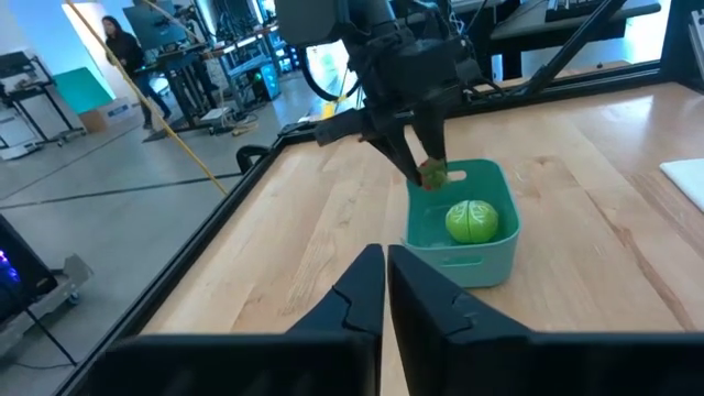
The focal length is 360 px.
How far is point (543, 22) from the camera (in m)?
0.901
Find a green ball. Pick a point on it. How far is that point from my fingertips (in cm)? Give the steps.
Where the fingertips would meet: pixel (387, 263), depth ≈ 11.0 cm
Green ball: pixel (473, 216), depth ≈ 35.0 cm
Ahead = object depth - fingertip depth = 35.0 - 11.0 = 24.0 cm
Right of the fingertips ≈ 10.7 cm
Down from the fingertips ≈ -0.5 cm
Distance = √(ahead² + right² + down²) = √(24.0² + 10.7² + (-0.5)²) = 26.3 cm
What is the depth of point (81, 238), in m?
2.590
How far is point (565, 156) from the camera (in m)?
0.478
